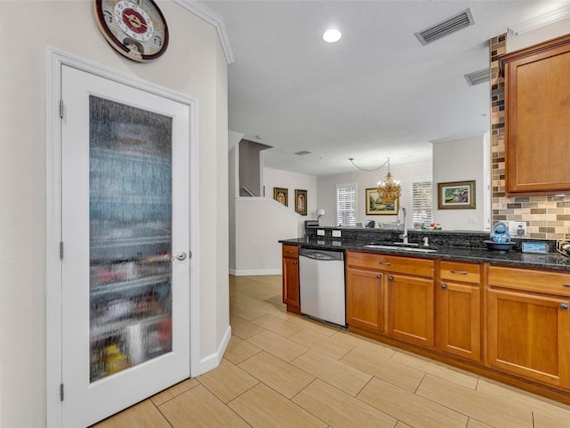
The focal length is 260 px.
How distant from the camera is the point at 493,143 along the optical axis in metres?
2.25

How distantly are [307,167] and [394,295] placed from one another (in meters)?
6.64

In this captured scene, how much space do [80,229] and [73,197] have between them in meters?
0.18

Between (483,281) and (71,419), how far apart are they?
2.72 m

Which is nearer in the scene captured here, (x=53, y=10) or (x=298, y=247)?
(x=53, y=10)

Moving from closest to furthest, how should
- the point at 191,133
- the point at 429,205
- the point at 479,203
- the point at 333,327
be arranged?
1. the point at 191,133
2. the point at 333,327
3. the point at 479,203
4. the point at 429,205

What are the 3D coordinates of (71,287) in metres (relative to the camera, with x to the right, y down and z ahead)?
(-1.17, 0.41, 1.50)

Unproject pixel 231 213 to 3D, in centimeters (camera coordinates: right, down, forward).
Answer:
(-107, -1, 534)

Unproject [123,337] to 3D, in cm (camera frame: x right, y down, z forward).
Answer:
(-102, 78, 171)

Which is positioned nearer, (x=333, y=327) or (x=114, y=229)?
(x=114, y=229)

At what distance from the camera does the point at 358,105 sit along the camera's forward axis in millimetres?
3754

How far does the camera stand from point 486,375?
1895 mm

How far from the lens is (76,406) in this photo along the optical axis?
4.94ft

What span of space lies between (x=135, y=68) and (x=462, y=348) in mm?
3043

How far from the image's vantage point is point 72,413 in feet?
4.89

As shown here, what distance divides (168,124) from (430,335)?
2598 millimetres

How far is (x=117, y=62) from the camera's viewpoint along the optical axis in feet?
5.42

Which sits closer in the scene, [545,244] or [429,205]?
[545,244]

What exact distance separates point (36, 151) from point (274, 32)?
1.92 m

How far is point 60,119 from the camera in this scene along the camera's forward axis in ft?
4.75

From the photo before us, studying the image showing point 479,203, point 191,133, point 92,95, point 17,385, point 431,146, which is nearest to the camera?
point 17,385

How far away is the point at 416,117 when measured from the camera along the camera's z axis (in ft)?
13.7

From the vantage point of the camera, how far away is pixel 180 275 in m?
1.93
